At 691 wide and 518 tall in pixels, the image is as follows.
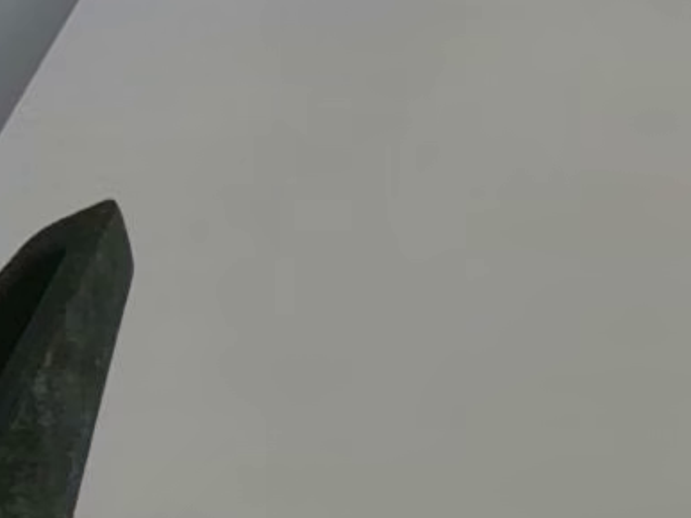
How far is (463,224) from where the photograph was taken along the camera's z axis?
0.999 ft

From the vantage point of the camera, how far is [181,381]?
0.298 meters

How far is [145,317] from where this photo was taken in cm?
32.0

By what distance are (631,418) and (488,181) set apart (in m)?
0.093

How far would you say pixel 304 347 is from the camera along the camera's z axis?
29.1cm

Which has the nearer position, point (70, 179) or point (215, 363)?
point (215, 363)

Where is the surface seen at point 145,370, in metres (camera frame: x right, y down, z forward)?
(-0.051, 0.029, 0.305)

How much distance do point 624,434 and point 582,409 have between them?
1.2cm

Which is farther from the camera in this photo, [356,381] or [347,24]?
[347,24]

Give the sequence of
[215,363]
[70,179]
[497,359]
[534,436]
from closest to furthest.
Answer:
[534,436] < [497,359] < [215,363] < [70,179]

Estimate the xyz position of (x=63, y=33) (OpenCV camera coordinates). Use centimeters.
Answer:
(-10.8, -8.8, 46.2)

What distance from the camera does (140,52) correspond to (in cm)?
43.0

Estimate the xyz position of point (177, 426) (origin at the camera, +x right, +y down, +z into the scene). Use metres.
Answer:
(-0.040, 0.041, 0.286)

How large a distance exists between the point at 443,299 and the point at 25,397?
197mm

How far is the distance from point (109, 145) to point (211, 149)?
0.138 feet

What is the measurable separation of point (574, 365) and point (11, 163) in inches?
8.89

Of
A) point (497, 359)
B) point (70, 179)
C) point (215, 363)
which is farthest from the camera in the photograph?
point (70, 179)

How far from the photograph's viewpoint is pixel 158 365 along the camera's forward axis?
30.4 centimetres

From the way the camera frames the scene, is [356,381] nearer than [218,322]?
Yes

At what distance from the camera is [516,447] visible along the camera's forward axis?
247 millimetres

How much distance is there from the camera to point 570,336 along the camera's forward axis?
263 mm

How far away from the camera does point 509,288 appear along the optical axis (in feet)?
0.921

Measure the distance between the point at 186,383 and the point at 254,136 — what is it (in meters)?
0.100
